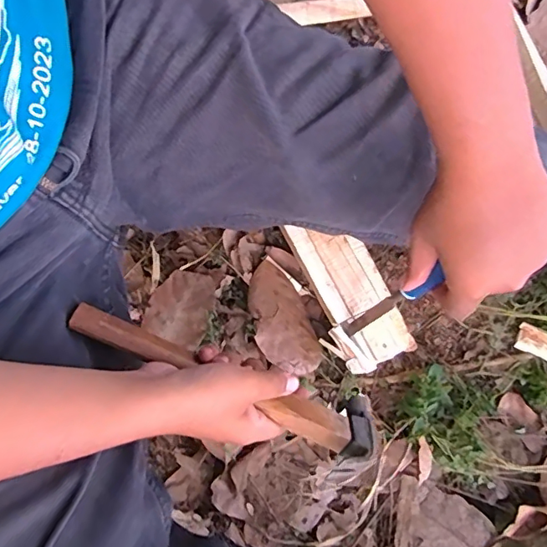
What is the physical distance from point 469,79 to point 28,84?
0.804 feet

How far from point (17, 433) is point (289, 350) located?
32.7 cm

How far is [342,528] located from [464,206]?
1.348 feet

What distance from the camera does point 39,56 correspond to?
282mm

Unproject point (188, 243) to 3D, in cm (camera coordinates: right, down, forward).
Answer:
(-10.4, -3.6, 61.5)

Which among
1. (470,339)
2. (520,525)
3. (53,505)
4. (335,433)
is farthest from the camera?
(470,339)

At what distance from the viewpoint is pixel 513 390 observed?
0.592 m

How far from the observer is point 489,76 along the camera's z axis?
0.276 metres

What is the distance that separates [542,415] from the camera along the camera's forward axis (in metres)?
0.571

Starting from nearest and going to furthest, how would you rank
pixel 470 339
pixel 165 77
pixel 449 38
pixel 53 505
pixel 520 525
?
1. pixel 449 38
2. pixel 53 505
3. pixel 165 77
4. pixel 520 525
5. pixel 470 339

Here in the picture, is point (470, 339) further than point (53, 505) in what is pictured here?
Yes

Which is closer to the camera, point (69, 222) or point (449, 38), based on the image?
point (449, 38)

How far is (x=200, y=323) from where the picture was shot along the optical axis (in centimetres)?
59.0

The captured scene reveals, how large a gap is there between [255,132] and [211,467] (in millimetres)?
383

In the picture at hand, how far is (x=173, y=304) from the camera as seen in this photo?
1.968 feet

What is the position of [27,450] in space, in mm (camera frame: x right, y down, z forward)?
(-150, 108, 307)

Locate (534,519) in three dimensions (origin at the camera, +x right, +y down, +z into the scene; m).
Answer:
(0.280, 0.264, 0.539)

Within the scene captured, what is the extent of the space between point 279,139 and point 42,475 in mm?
306

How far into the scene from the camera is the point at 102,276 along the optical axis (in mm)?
434

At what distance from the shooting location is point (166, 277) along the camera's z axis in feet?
1.983

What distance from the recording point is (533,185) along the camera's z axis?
0.324 metres

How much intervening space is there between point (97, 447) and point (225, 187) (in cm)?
23.0

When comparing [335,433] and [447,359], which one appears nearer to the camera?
[335,433]
